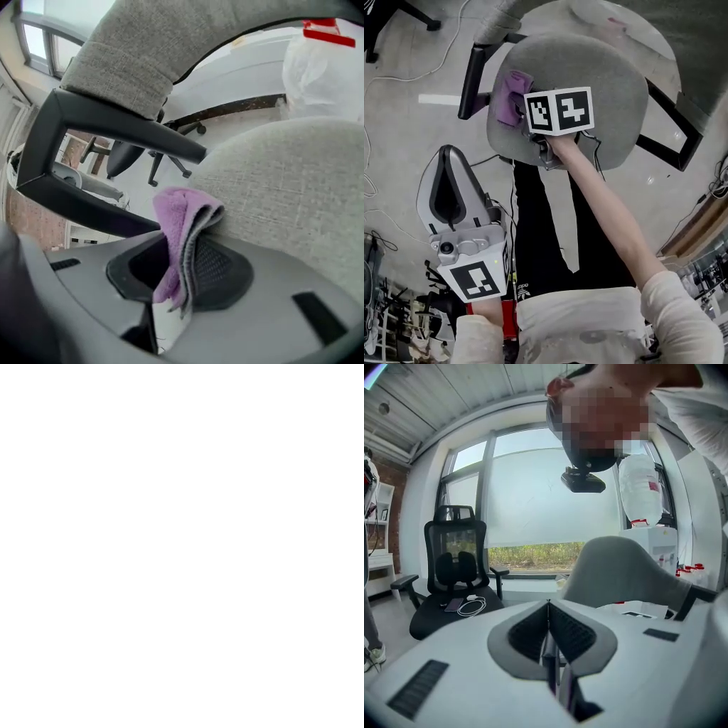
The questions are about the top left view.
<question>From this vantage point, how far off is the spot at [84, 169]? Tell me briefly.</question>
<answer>Maybe 185 centimetres.</answer>
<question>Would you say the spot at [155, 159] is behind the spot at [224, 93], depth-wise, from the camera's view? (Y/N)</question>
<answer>Y</answer>
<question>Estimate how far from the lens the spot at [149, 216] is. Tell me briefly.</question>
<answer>That's 98 centimetres.</answer>
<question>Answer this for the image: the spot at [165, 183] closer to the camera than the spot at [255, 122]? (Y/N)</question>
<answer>N</answer>
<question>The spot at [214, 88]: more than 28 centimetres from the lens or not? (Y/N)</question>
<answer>Y</answer>
